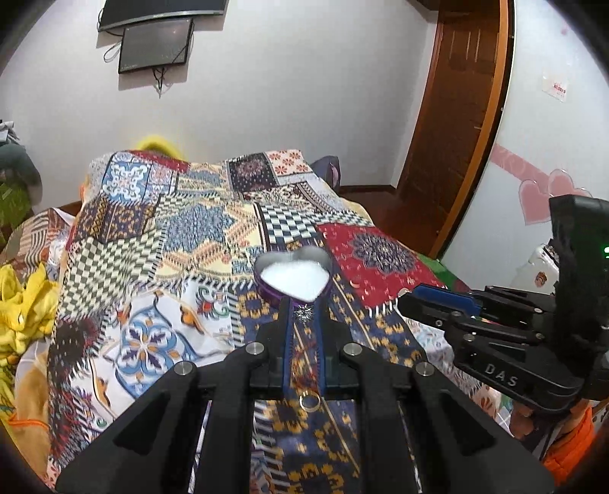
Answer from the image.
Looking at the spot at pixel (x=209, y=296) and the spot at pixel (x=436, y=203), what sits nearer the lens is the spot at pixel (x=209, y=296).
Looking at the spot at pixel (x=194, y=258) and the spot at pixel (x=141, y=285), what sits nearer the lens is the spot at pixel (x=141, y=285).
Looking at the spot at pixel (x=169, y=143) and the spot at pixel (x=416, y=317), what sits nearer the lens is the spot at pixel (x=416, y=317).
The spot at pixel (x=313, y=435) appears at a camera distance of 0.146 m.
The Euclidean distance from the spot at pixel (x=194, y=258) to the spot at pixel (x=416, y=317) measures 0.275 m.
